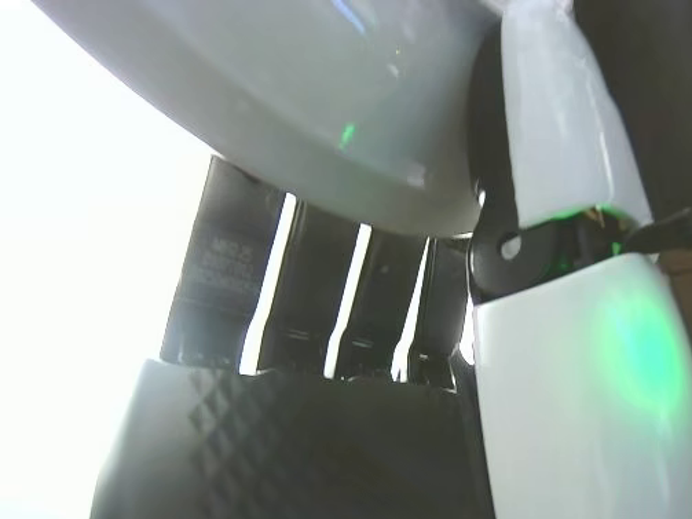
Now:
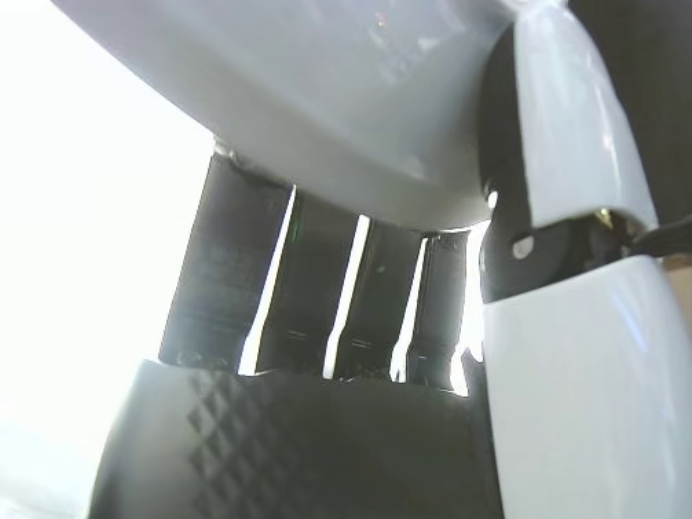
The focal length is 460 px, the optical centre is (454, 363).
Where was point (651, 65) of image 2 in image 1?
[636, 75]
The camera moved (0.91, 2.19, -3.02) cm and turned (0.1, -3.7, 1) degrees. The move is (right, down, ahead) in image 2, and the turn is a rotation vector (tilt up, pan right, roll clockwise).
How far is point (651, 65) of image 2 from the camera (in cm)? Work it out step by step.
Same point in image 1: (636, 75)
Lens distortion: too large to triangulate
Depth by eye ≈ 77.9 cm
